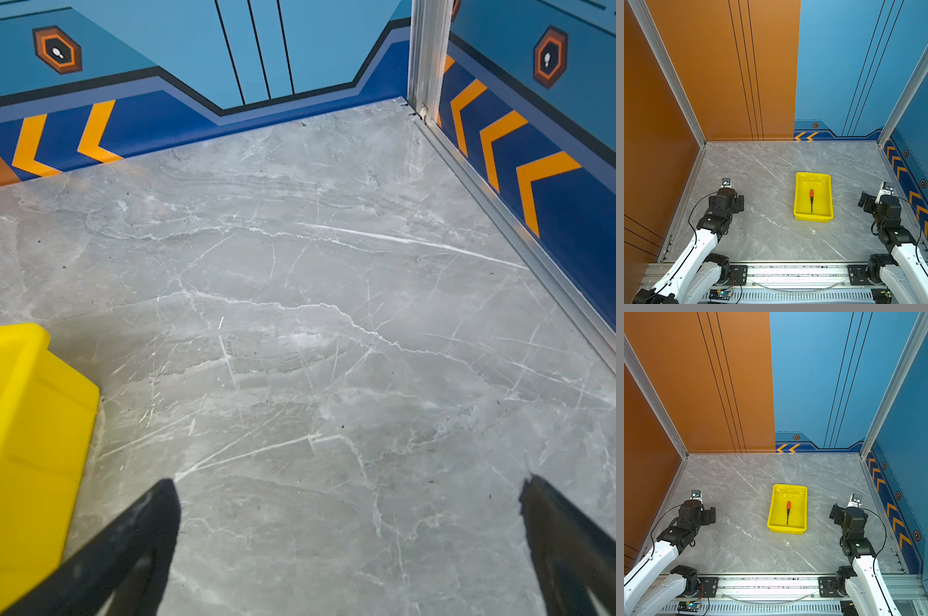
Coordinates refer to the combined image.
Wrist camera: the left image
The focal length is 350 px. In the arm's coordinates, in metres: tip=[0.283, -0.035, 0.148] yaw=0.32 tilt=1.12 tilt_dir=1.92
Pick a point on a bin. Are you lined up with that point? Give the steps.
Bin: at (8, 406)
Going straight down, the gripper lands at: (364, 540)
Offset right in the picture ~ -0.187 m
Offset up in the picture ~ 0.053 m
Picture right, in the arm's axes = (cos(yaw), sin(yaw)) = (cos(0.32), sin(0.32)) = (0.949, 0.315)
Picture up, in the arm's axes = (-sin(yaw), cos(yaw)) = (-0.315, 0.949)
Move = offset right * picture right + offset up * picture up = -0.187 * (0.949, 0.315) + 0.053 * (-0.315, 0.949) = (-0.194, -0.009) m
Target = tip + move = (0.283, -0.035) + (-0.194, -0.009) = (0.089, -0.044) m
Distance to move = sqrt((-0.194)**2 + (-0.009)**2) = 0.194 m
Lined up (within 0.02 m)? 0.194 >= 0.02, so no
